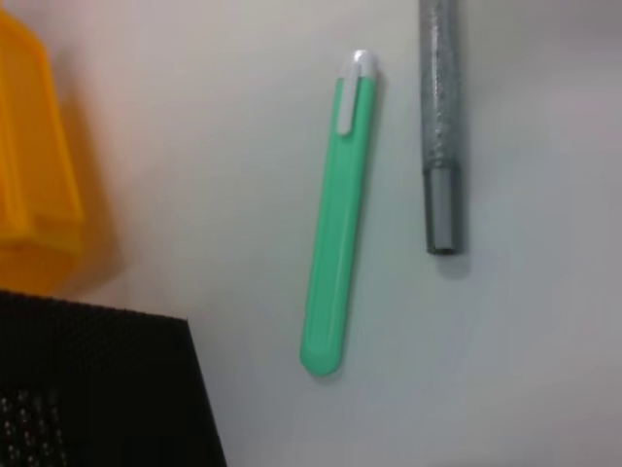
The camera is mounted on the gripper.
The length of the art knife near 335,225 is what?
Answer: Approximately 13.1 centimeters.
Need depth of the art knife near 335,225 from the camera.
Answer: Approximately 22.8 centimeters.
What gripper opening do I need for the art knife near 335,225?
Answer: Approximately 1.6 centimeters.
